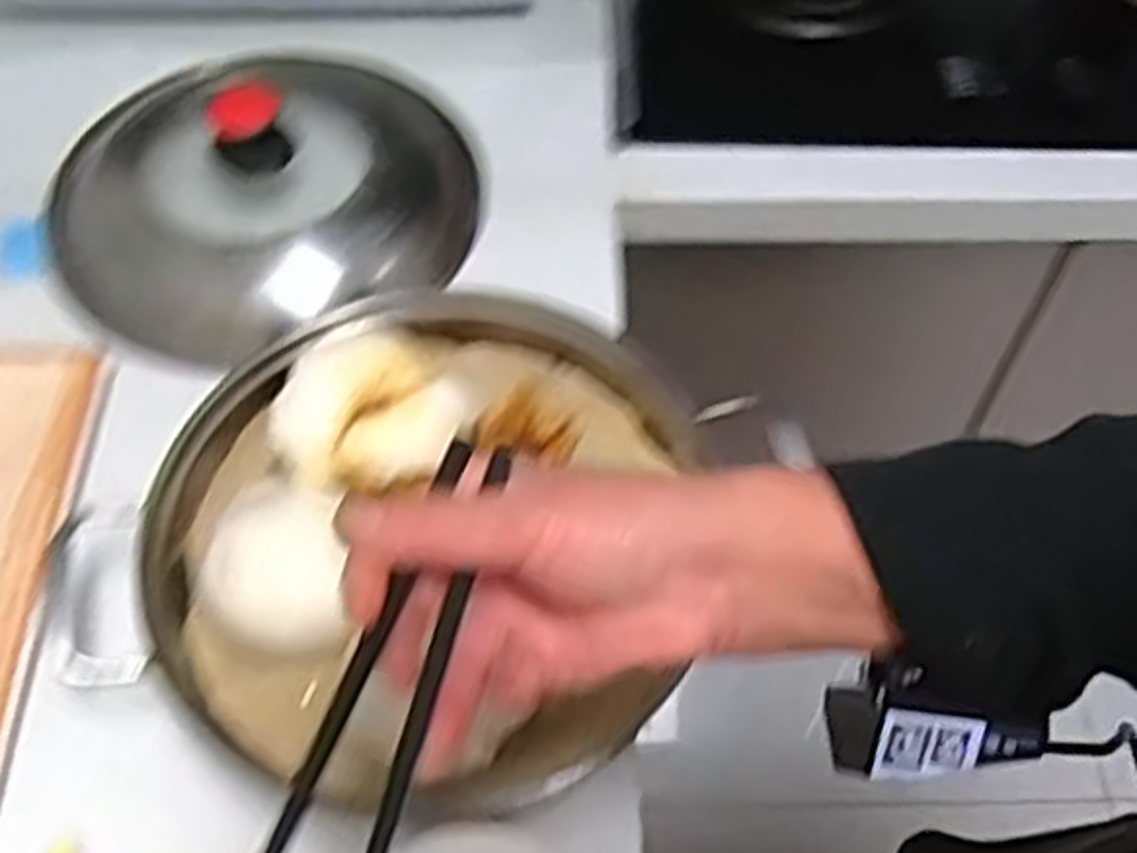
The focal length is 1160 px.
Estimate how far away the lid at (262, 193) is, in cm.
82.7
